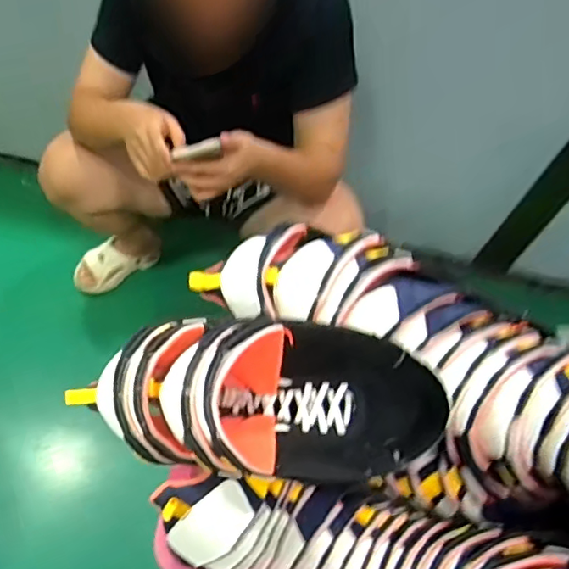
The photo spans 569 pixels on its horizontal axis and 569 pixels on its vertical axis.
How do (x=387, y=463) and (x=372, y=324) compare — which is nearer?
(x=387, y=463)

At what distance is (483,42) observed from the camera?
5.518 feet

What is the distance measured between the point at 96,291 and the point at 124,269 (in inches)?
3.79

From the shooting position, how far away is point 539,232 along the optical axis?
181.4cm

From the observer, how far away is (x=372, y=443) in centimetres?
54.7

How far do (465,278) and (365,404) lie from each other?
137.1cm

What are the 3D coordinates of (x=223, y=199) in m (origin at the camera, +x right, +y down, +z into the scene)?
(-0.156, -0.181, 1.388)

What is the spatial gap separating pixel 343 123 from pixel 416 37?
0.818 metres

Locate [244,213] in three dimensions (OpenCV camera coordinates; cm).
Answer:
(-10.2, -14.4, 134.4)

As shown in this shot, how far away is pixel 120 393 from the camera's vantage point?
1.741 feet

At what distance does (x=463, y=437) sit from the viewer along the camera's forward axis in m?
0.624

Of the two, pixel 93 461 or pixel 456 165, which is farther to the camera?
pixel 456 165

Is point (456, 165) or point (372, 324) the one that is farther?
point (456, 165)

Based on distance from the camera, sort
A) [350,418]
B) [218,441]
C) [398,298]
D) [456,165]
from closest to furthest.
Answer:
[218,441]
[350,418]
[398,298]
[456,165]

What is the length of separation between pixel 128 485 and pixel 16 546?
27.8cm

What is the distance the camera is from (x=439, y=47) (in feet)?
5.947

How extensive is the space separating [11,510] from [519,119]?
152.5 centimetres

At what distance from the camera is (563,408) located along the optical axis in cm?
58.9

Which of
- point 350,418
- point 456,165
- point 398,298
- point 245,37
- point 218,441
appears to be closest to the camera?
point 218,441

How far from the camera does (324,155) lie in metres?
1.169

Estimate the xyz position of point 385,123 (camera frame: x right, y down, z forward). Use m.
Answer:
(0.285, -0.462, 2.019)

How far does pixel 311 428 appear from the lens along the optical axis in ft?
1.846

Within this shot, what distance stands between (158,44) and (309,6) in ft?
0.960
